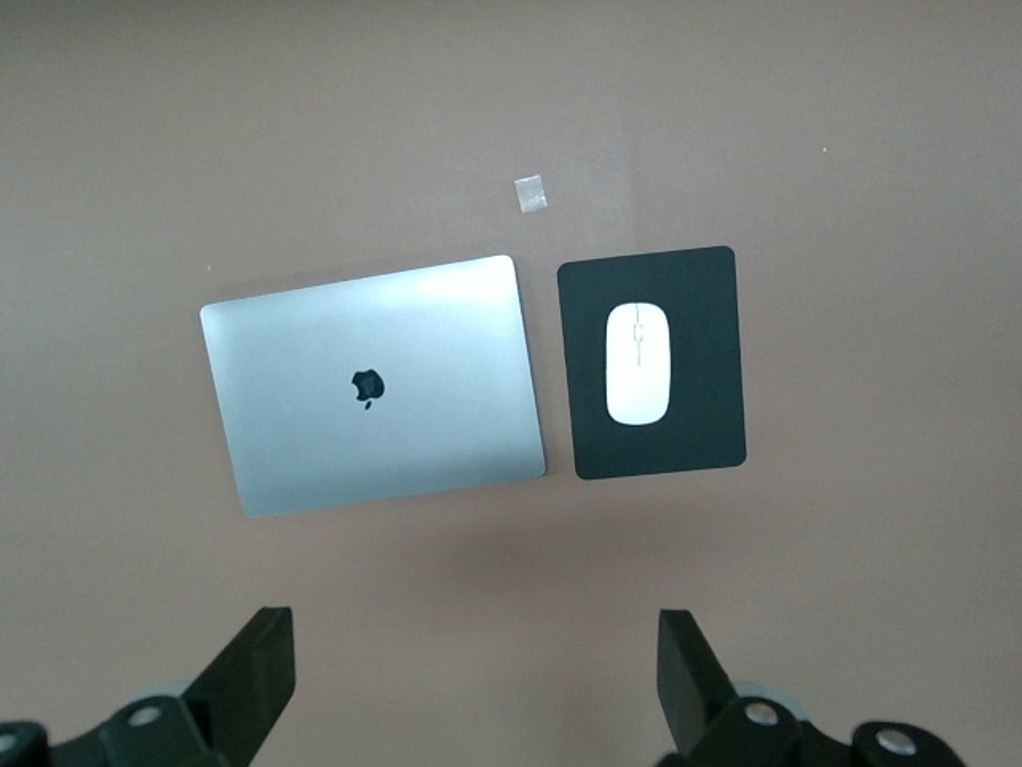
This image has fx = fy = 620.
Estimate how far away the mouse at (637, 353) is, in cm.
57.9
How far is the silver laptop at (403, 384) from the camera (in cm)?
59.6
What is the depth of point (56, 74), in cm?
57.1
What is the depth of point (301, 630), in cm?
63.1
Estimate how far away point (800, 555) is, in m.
0.60
